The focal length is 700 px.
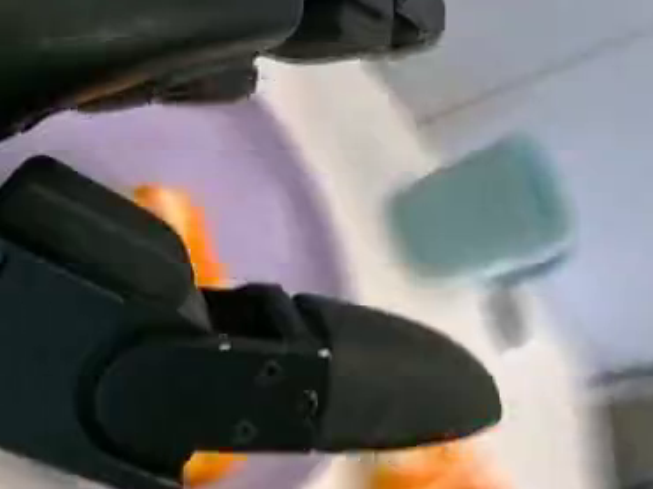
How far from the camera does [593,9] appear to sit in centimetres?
44.5

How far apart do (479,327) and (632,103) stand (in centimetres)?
19.1

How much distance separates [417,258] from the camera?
439 mm

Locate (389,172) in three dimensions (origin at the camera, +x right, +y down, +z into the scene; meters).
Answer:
(0.042, -0.049, 0.467)

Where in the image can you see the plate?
(279, 180)

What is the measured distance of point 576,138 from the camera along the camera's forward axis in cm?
51.3

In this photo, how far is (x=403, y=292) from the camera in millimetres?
431

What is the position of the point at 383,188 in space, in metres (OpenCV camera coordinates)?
(0.037, -0.037, 0.452)

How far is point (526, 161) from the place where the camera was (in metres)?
0.40

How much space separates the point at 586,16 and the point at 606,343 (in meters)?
0.33

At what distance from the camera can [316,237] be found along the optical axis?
33.2cm

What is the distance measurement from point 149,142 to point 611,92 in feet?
1.12

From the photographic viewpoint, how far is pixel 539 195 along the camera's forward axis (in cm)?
39.6

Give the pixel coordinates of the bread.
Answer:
(173,225)

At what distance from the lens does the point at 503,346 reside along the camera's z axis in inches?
20.40
